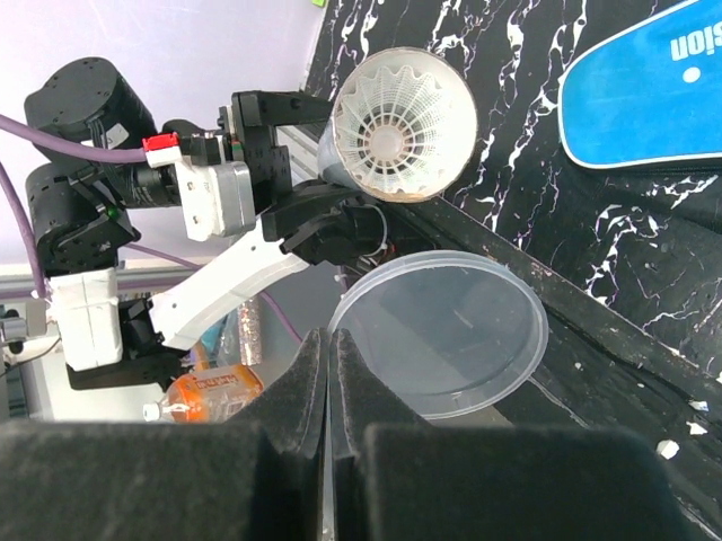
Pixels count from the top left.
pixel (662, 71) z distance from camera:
372 mm.
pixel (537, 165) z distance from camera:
466 mm.
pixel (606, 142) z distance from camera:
401 mm.
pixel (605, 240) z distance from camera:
425 mm.
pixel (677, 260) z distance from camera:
386 mm.
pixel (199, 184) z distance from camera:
275 mm.
